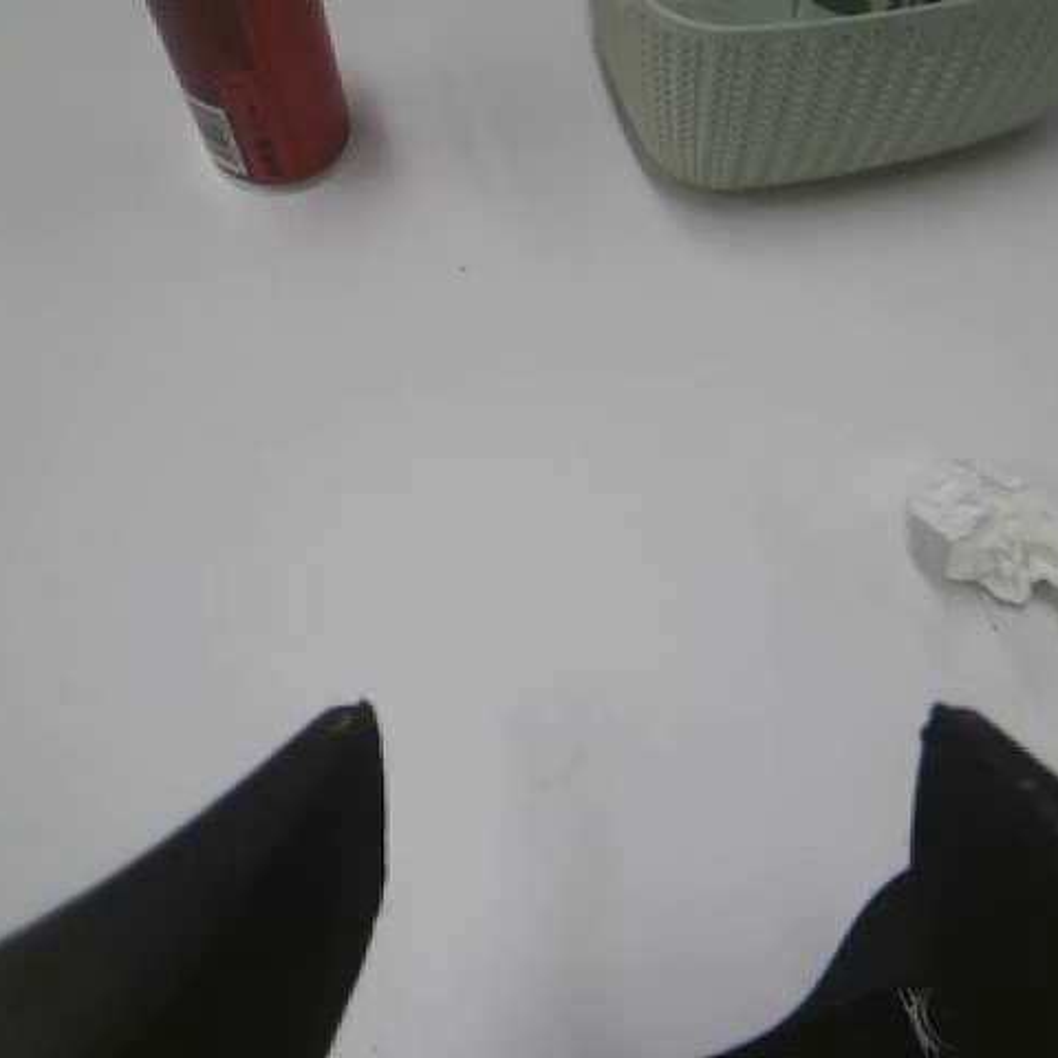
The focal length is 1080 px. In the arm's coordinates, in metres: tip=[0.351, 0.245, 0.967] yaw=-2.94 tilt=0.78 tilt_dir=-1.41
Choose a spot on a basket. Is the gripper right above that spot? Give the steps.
Basket: at (869, 98)
Going straight down, the gripper lands at: (604, 911)
Offset right in the image ≈ 0.084 m
Offset up in the image ≈ 0.263 m
Image right, in the arm's axes = (cos(yaw), sin(yaw)) = (cos(-2.94), sin(-2.94)) = (-0.980, -0.200)
Image up, in the arm's axes = (-sin(yaw), cos(yaw)) = (0.200, -0.980)
Move = offset right * image right + offset up * image up = 0.084 * (-0.980, -0.200) + 0.263 * (0.200, -0.980) = (-0.030, -0.275) m
Target = tip + move = (0.351, 0.245) + (-0.030, -0.275) = (0.321, -0.030) m
Distance to move = sqrt((-0.030)^2 + (-0.275)^2) = 0.277 m
Lined up (within 0.02 m)? 0.277 >= 0.02, so no
